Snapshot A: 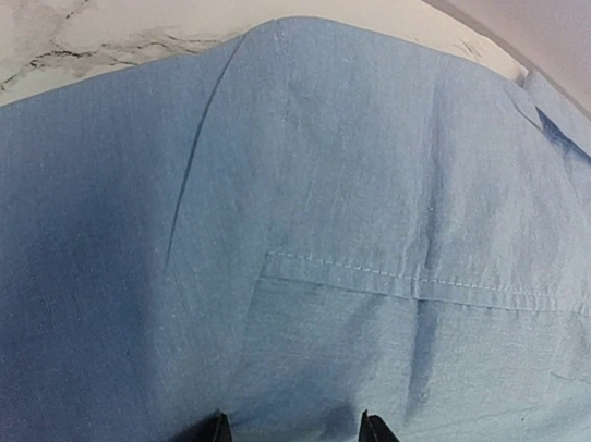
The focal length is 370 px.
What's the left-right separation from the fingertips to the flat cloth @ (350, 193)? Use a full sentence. Measured left/right from the fingertips, the flat cloth @ (350, 193) sits 1.8 centimetres to the right.
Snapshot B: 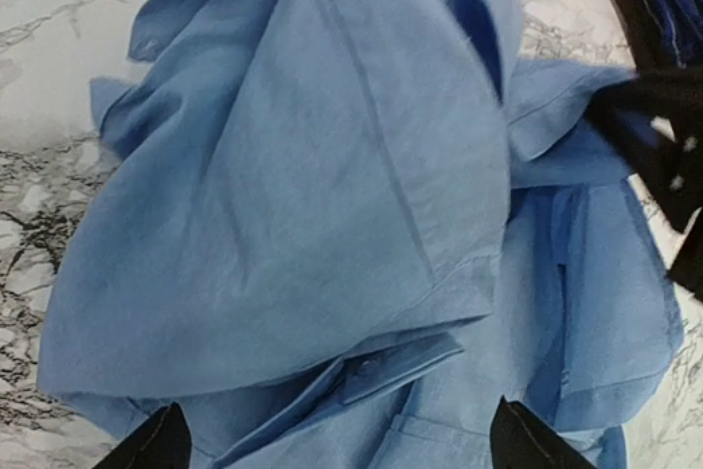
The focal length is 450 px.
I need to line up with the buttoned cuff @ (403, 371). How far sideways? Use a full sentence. The off-center distance of the buttoned cuff @ (403, 371) from the gripper centerline is 2.4 centimetres to the right.
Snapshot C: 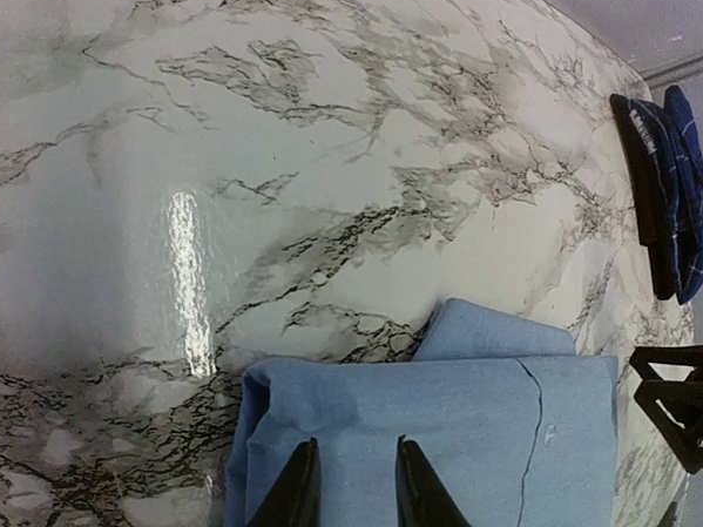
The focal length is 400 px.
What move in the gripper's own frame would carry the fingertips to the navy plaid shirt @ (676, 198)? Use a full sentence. I can touch the navy plaid shirt @ (676, 198) with my fingertips by moving 33.2 centimetres to the right, 0.7 centimetres up and 24.8 centimetres forward.
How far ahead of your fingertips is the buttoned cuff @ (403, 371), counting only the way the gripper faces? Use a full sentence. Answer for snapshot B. Ignoring sideways offset, the buttoned cuff @ (403, 371) is ahead of the fingertips along the gripper's axis by 5.7 centimetres.
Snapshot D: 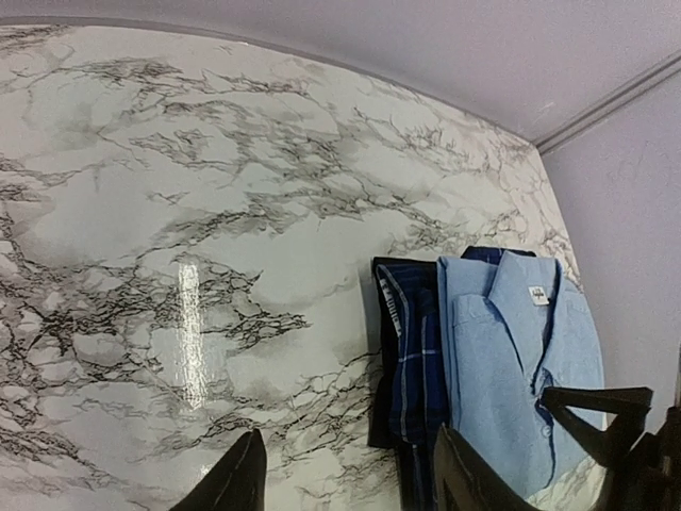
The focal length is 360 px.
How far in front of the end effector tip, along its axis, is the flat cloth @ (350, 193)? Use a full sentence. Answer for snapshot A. Ignoring sideways offset, the flat cloth @ (350, 193) is ahead of the fingertips along the gripper's axis by 4.8 centimetres.
